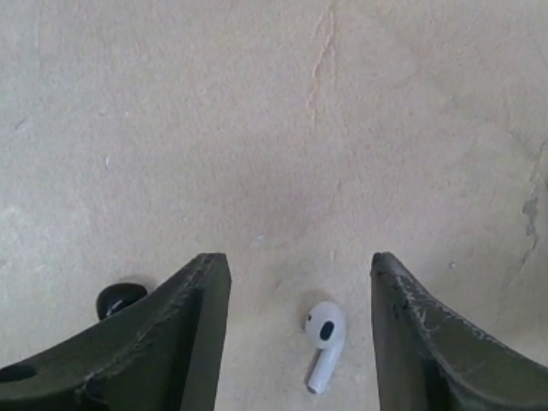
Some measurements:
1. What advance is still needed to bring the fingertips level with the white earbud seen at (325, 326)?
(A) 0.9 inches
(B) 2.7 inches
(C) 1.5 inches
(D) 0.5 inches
D
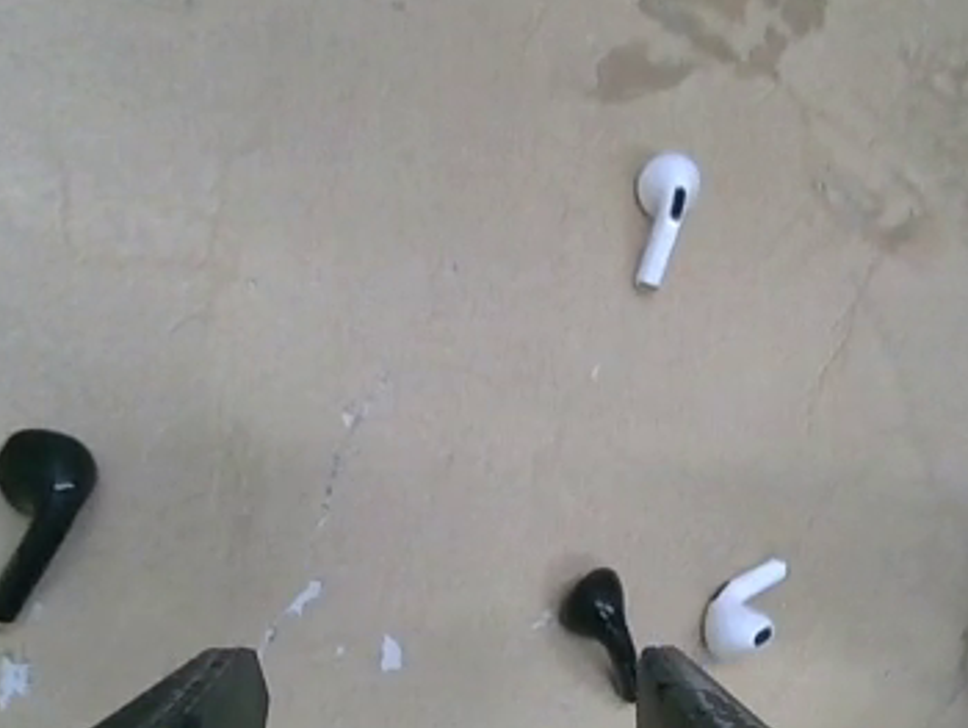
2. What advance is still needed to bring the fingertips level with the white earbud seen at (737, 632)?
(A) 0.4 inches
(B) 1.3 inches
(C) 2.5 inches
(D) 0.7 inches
C
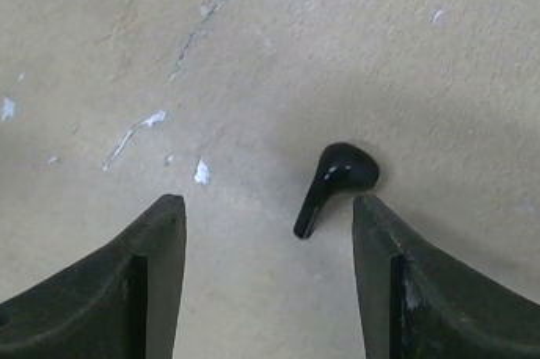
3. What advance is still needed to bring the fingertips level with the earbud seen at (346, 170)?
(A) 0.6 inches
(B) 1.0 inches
A
